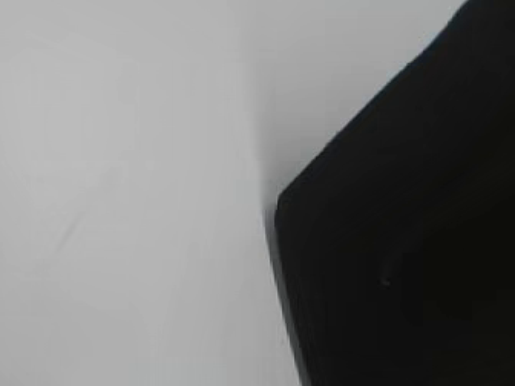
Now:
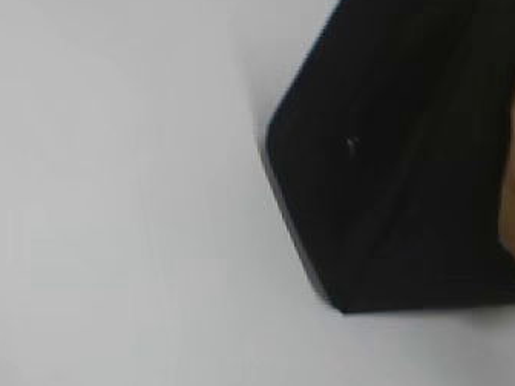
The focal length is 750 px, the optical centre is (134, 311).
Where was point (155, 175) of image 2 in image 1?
[40, 342]
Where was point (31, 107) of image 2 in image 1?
out of view
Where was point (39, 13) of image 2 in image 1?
out of view
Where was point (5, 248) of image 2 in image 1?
out of view
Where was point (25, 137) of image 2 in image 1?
out of view
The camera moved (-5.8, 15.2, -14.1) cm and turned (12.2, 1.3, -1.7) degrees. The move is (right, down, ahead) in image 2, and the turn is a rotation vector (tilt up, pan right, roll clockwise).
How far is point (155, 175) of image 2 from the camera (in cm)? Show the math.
In image 1: (40, 342)
Lens distortion: small
With the camera's turn undone = (40, 342) rotated by (-12.2, -1.3, 1.7) degrees = (16, 503)
Parallax in y = 503 - 175 = 328 px
Pixels from centre = 503 - 311 = 192 px
Depth = (focal length * move down - pixels from centre * move ahead) / parallax = (750 * 15.2 - 192 * (-14.1)) / 328 = (11400 - (-2707.2)) / 328 = 14107.2 / 328 = 43.0 cm
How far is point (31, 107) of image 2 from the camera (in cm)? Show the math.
In image 1: out of view, so can't triangulate
Estimated depth: about 45.5 cm
